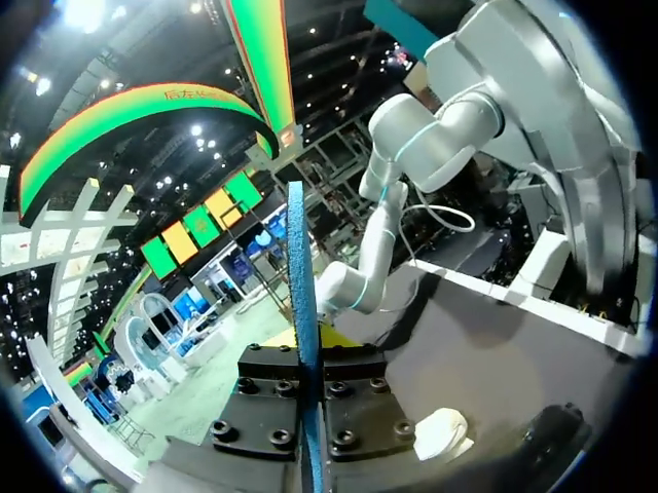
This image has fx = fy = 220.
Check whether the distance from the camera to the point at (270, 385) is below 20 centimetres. yes
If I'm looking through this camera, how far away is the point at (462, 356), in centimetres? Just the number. 38.3
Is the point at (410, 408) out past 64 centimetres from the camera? no
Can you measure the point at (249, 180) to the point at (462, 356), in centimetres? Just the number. 727.2
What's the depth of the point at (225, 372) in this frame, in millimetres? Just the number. 3451
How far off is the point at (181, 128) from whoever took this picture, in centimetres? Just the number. 380.1
